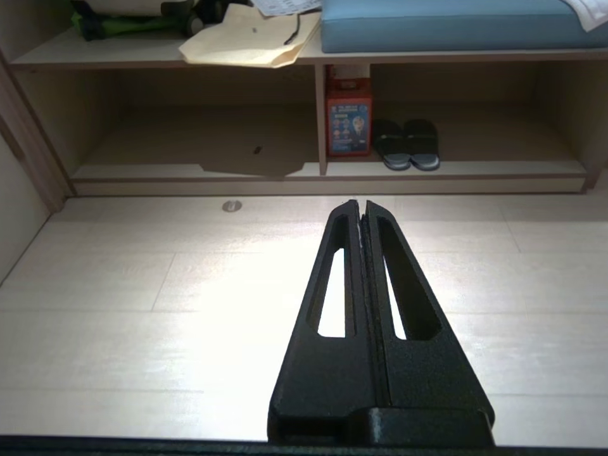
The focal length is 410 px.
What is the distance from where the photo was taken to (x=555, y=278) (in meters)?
0.983

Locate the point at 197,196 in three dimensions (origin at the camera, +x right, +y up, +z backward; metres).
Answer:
(-0.334, 0.102, -1.324)

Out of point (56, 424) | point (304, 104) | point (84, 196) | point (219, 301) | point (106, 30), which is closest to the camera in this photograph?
point (56, 424)

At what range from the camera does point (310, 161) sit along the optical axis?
4.286ft

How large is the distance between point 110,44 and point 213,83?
0.459 m

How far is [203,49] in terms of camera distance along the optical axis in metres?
1.036

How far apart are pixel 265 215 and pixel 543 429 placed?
85.3 cm

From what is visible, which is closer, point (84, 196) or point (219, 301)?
point (219, 301)

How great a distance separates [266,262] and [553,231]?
791 millimetres

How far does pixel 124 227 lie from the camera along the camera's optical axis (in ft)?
4.059

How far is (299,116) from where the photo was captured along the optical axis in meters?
1.524

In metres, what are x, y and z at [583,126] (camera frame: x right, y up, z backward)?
(0.841, 0.304, -1.193)

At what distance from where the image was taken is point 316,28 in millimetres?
1181

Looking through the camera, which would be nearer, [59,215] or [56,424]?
[56,424]

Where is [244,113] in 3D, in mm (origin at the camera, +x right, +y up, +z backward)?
(-218, 432, -1565)

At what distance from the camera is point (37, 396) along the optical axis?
864mm

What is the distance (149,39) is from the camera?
3.867ft

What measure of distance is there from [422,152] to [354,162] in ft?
0.685

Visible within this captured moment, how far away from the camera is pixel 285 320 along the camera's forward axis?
948mm

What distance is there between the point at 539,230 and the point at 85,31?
4.516 feet

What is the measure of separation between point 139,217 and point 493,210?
1.055 m

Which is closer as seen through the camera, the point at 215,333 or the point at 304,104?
the point at 215,333

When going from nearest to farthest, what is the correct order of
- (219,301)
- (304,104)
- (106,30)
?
(219,301) < (106,30) < (304,104)
